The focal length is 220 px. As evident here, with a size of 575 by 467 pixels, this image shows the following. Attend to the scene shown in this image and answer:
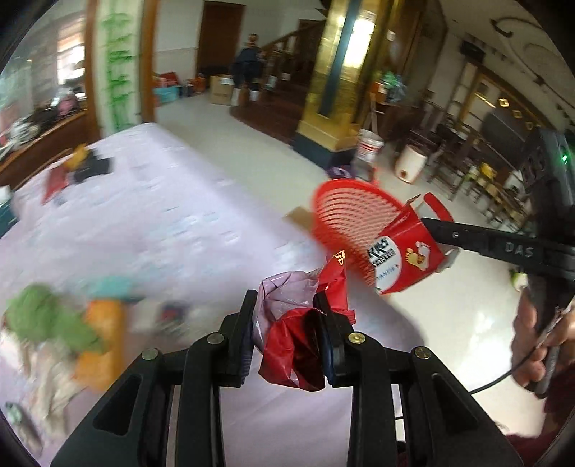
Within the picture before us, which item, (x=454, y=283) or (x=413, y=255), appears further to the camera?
(x=454, y=283)

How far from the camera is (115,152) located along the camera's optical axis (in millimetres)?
410

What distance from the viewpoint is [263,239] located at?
11.95 inches

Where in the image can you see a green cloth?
[43, 316]

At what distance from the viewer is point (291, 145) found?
87.25 inches

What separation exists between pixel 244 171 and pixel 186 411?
184.8 cm

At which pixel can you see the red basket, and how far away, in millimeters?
[345, 216], 450 millimeters

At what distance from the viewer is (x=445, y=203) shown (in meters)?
2.179

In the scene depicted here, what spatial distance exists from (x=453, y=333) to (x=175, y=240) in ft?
5.274

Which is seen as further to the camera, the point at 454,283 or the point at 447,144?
the point at 447,144

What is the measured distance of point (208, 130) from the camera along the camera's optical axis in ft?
7.346

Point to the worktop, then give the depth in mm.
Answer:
[151,223], 292 mm

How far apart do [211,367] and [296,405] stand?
16.7cm

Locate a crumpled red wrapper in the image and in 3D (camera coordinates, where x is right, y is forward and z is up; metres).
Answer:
(298, 345), at (0.006, 0.090, -0.047)

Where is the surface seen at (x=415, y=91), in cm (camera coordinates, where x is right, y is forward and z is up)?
(247.8, 299.4, 282.2)

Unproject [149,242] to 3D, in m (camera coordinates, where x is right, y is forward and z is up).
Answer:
(-0.193, 0.270, -0.005)

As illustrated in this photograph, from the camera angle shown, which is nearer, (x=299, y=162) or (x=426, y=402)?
(x=426, y=402)

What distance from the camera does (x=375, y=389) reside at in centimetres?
5.2

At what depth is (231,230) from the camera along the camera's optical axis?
30.8 cm

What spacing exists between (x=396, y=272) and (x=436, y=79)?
536.3 cm

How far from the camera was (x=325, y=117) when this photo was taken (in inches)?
67.98
